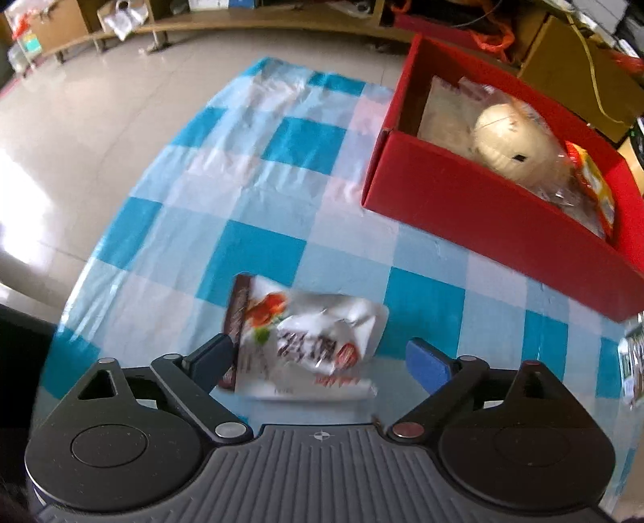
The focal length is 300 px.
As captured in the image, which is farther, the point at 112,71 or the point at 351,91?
the point at 112,71

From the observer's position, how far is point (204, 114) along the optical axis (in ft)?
0.77

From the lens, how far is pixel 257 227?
193 millimetres

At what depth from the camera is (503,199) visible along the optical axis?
0.14 m

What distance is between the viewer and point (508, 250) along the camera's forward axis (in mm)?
178

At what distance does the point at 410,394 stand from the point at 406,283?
7.0 cm

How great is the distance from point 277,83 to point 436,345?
272 millimetres

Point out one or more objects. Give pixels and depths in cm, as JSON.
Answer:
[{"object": "checked cloth", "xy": [258, 193], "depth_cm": 20.2}, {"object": "white snack packet", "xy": [310, 342], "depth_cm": 14.4}]

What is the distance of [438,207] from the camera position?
0.562 feet

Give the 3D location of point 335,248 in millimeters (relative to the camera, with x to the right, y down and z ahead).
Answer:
(10, -14, 191)

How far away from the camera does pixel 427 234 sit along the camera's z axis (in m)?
0.20

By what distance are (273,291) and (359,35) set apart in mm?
982

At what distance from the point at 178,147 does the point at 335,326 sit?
19.6 centimetres

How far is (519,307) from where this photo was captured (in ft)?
0.61

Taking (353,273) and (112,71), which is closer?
(353,273)

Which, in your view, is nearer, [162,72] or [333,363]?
[333,363]

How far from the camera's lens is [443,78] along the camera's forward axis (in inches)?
9.32

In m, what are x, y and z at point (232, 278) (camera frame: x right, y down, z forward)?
(-0.055, 0.004, 0.180)
